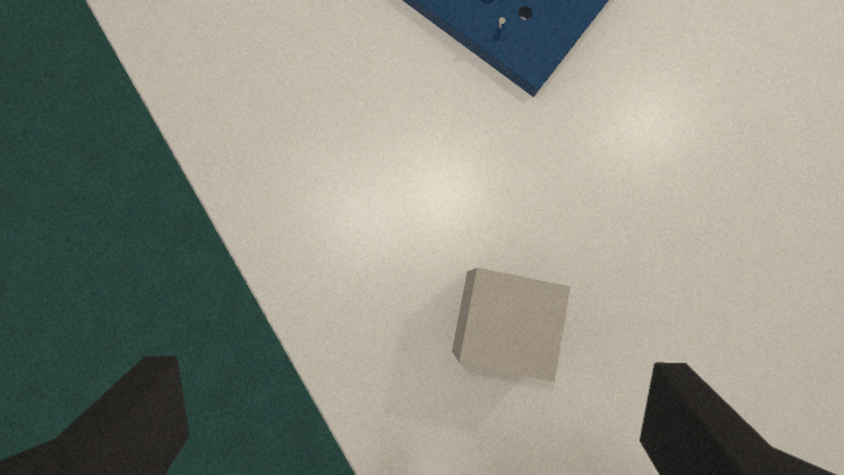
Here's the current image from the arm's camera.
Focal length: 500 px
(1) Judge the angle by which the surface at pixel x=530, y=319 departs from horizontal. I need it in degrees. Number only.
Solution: 0
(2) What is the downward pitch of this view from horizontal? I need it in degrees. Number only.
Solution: 84
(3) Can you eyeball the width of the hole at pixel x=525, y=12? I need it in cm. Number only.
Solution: 1
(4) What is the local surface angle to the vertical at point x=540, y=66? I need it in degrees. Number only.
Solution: 90
